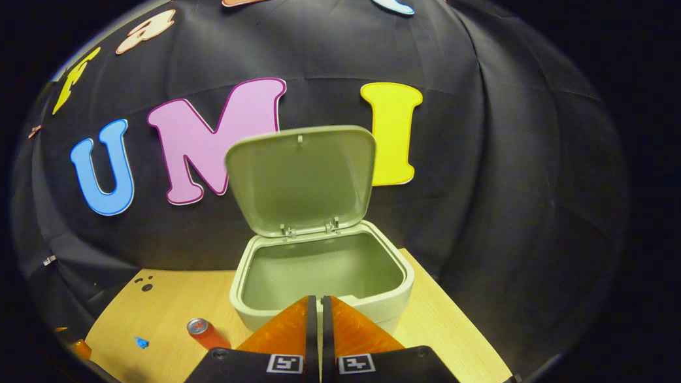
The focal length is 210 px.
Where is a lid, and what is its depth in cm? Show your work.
Location: (302, 179)
Edge pixels: (231, 189), (373, 172)
Size in the image = sqrt((373 - 231)^2 + (189 - 172)^2) = 143 px
Real size ≈ 20.2 cm
Depth = focal length * real size / size in the image = 210 * 20.2 / 143 = 29.7 cm
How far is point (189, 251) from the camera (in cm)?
58.0
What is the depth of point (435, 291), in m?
0.463
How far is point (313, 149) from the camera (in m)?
0.255
